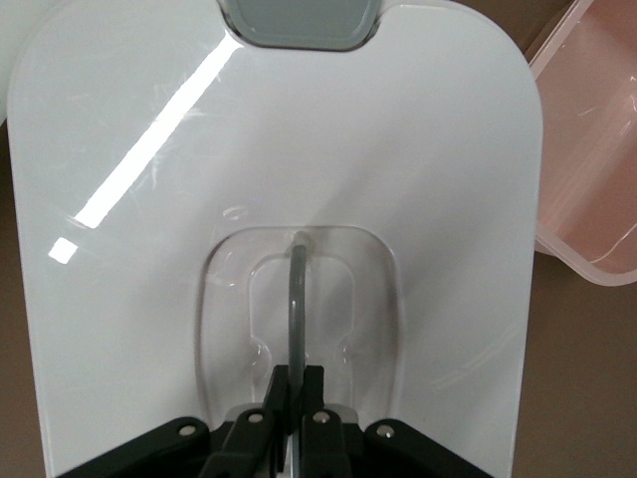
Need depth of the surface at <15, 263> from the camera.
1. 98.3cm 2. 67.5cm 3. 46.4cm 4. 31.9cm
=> 3
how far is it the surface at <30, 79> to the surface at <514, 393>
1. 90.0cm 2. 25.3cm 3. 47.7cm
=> 2
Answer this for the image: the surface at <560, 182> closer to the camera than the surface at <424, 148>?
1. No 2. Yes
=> 1
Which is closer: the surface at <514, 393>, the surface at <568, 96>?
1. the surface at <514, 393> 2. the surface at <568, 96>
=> 1
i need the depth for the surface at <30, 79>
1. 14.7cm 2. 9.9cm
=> 1
